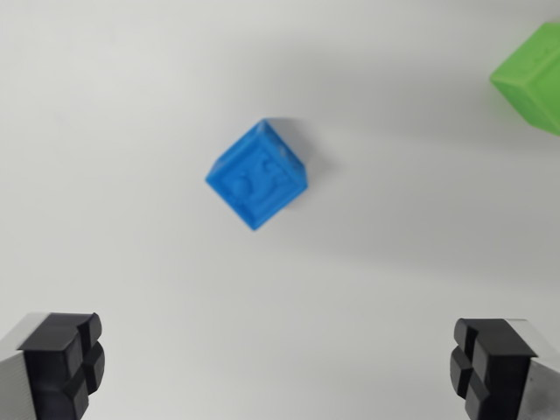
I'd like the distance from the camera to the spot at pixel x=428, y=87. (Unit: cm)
34.2 cm
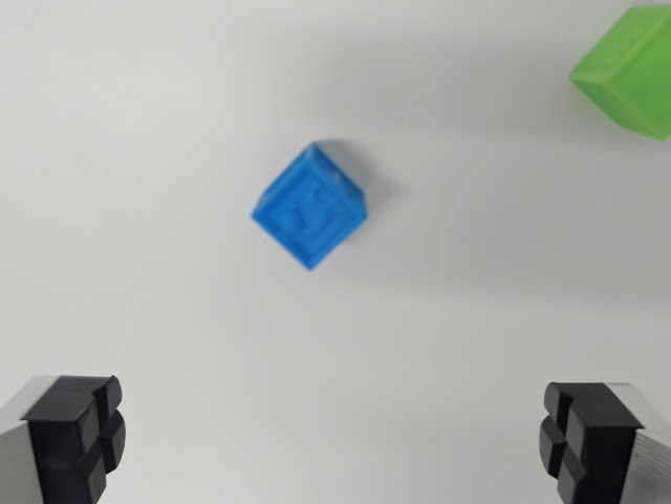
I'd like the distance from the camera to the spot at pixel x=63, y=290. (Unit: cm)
40.7 cm
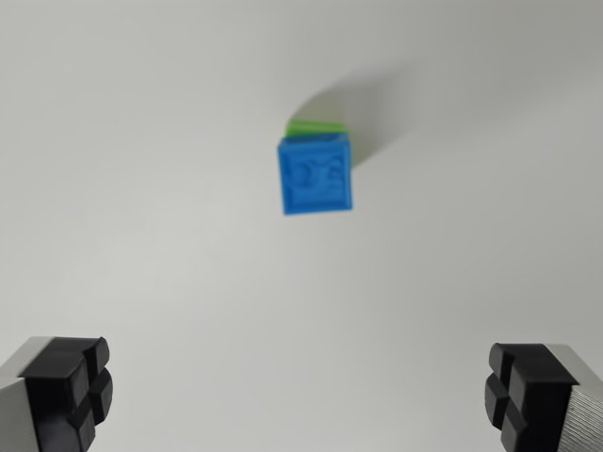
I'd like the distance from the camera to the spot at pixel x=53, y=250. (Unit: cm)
48.8 cm
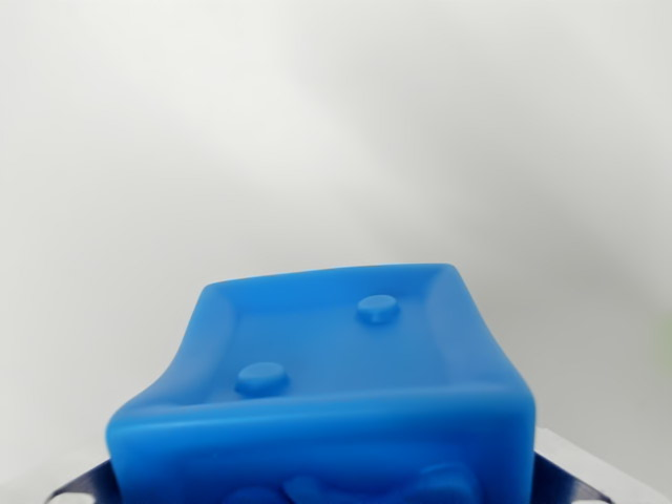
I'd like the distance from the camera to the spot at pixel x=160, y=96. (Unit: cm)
24.3 cm
